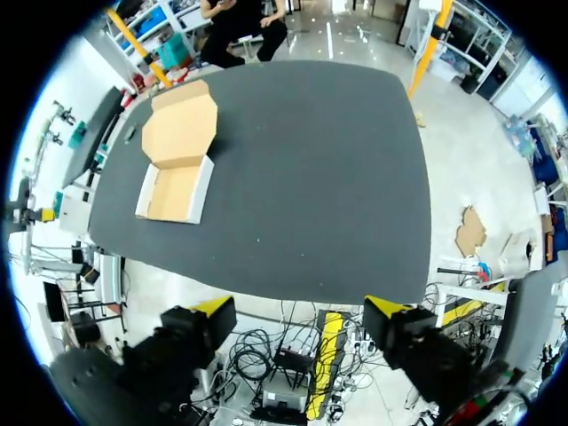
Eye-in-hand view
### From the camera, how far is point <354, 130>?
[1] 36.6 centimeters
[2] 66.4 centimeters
[1]

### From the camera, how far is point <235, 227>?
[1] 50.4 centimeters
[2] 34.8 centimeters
[2]

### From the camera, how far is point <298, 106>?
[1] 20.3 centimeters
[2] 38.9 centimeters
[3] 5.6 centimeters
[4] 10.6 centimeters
[2]

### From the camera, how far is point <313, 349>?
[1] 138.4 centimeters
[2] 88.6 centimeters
[2]

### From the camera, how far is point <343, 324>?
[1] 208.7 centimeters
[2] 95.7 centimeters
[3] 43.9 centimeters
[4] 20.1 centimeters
[2]

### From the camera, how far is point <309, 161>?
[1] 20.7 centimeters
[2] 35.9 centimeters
[2]

